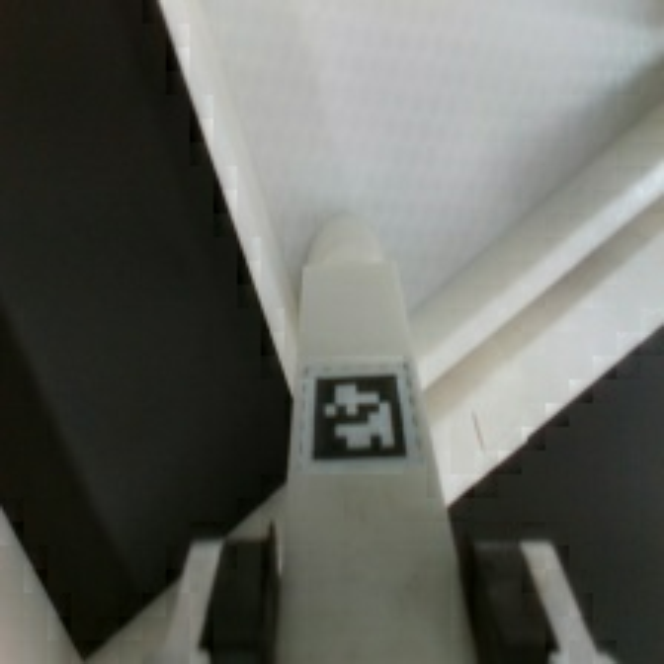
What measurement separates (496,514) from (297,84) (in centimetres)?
14.1

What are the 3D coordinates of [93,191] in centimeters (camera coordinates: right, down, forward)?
(-9.2, -2.9, 17.8)

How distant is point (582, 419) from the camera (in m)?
0.212

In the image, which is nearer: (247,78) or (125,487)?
(247,78)

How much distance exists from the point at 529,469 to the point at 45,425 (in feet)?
0.691

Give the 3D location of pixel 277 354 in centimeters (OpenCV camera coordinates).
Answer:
(-2.5, 0.6, 19.5)

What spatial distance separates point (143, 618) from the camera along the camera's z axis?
0.214 metres

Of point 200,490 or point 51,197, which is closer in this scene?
point 51,197

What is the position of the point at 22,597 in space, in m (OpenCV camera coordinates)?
(-0.136, 0.066, 0.202)

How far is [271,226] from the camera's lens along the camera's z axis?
184mm

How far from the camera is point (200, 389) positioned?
0.645 feet

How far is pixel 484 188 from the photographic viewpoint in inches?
7.34

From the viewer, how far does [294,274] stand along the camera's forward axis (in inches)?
7.48

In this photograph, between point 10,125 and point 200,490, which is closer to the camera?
point 10,125

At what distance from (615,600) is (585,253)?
119 millimetres

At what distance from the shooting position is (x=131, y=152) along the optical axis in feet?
0.577

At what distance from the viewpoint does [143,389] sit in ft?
0.640

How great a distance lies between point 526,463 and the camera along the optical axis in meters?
0.215

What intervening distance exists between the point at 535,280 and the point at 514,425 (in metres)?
0.032

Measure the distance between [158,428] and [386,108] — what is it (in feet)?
0.394
